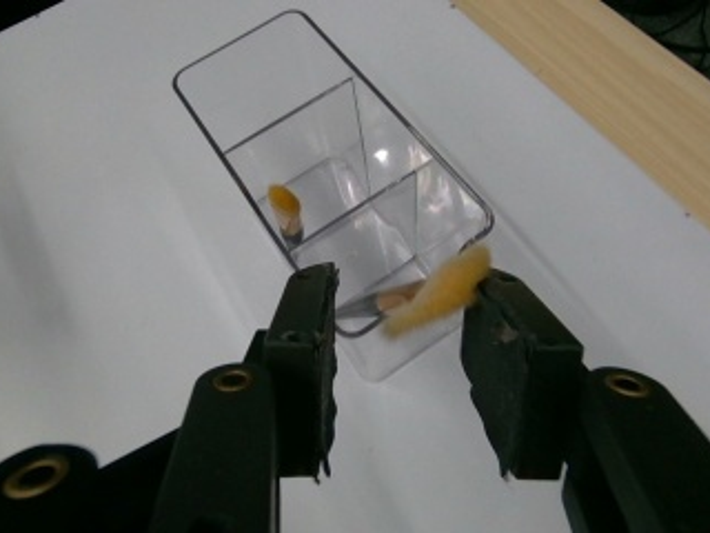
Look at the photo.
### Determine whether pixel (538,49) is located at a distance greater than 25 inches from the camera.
no

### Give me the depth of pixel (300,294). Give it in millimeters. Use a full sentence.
Pixel (300,294) sits 89 millimeters from the camera.

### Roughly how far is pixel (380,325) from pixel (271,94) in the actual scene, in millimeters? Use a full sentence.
Taking depth into account, pixel (380,325) and pixel (271,94) are 127 millimeters apart.

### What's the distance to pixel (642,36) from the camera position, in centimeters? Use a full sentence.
Pixel (642,36) sits 33.4 centimeters from the camera.

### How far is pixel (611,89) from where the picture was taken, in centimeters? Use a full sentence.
Pixel (611,89) has a depth from the camera of 31.9 centimeters.

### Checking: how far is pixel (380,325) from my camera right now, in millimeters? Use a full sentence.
From where the picture was taken, pixel (380,325) is about 155 millimeters away.

